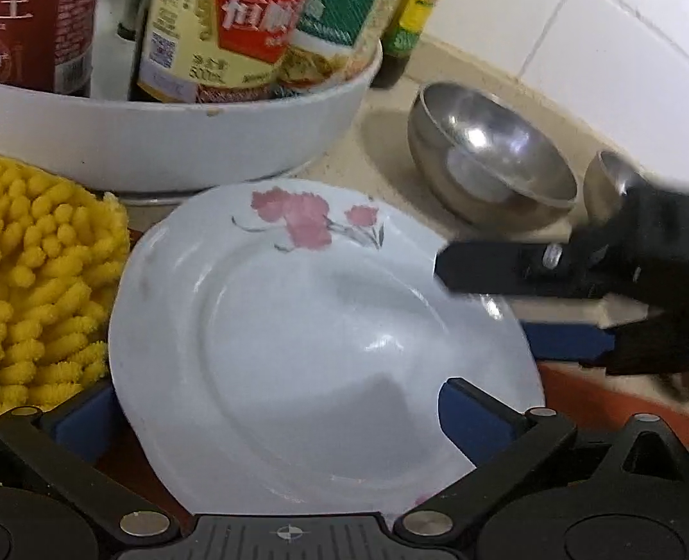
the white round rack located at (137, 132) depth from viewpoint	156 mm.
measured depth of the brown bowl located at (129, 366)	Not in view.
